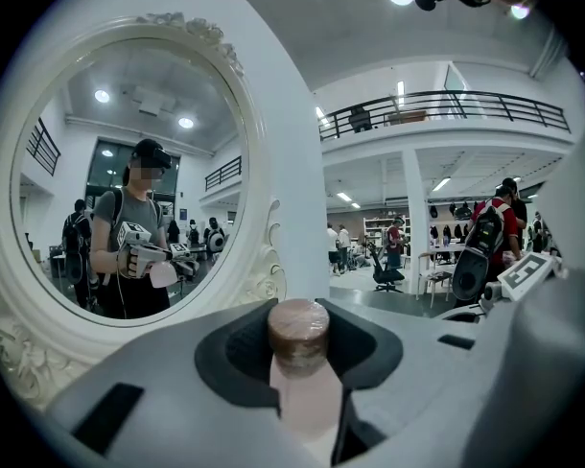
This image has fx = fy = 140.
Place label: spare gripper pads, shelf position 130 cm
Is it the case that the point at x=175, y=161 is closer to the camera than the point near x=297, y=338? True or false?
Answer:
false
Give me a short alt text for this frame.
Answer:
Wrist-camera view of a workspace with an ornate mirror
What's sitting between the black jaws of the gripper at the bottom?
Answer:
A round brownish object with a shiny top sits between the black jaws, on a pale pink piece.
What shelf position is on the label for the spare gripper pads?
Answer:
The label puts the spare gripper pads at 130 cm.
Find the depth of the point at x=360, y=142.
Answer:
2.19m
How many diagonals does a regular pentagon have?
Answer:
Five diagonals
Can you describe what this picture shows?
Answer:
A fisheye view from a gripper shows a white ornate mirror reflecting a person in a cap holding equipment, with people and a railed balcony in a bright indoor space to the right.
